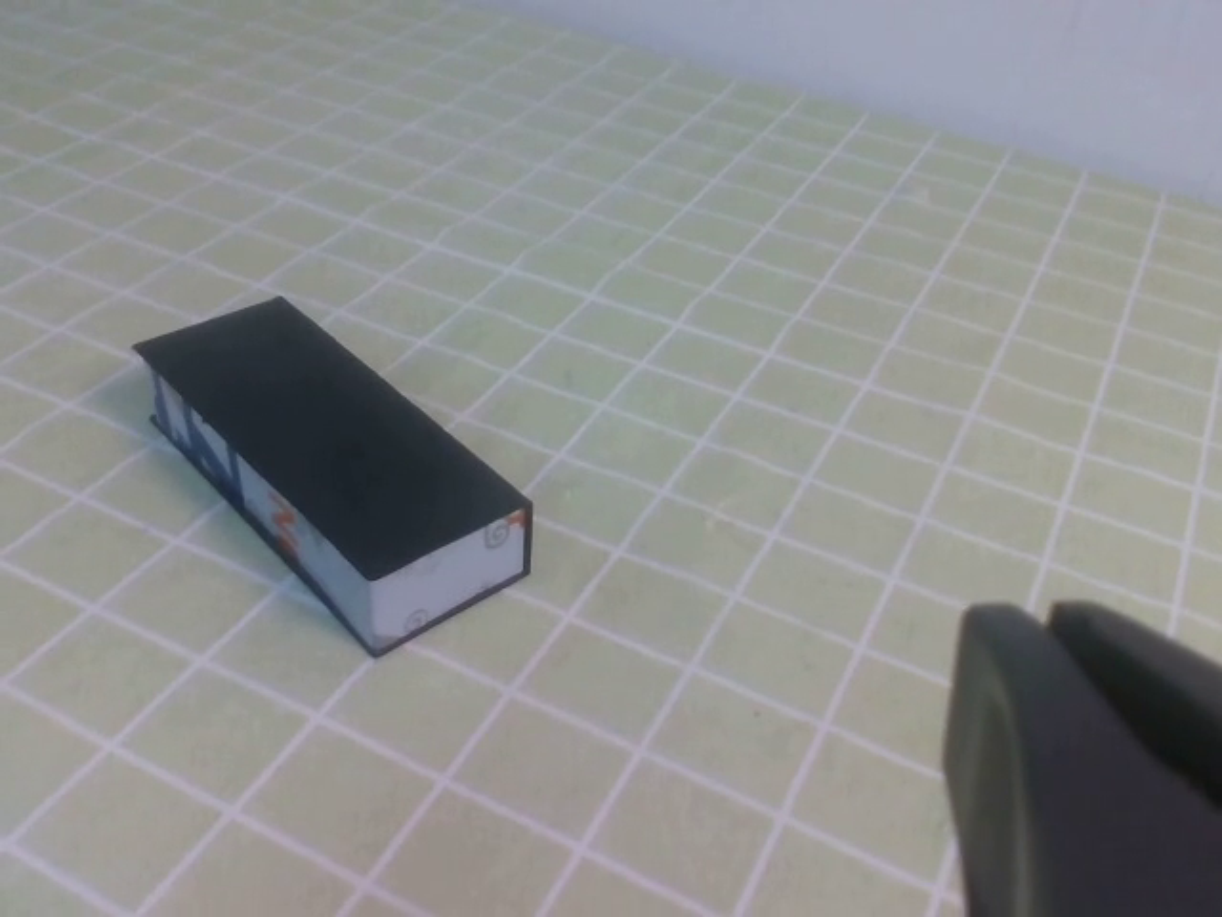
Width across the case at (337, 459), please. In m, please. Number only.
0.072
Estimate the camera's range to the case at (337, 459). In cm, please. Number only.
41.0
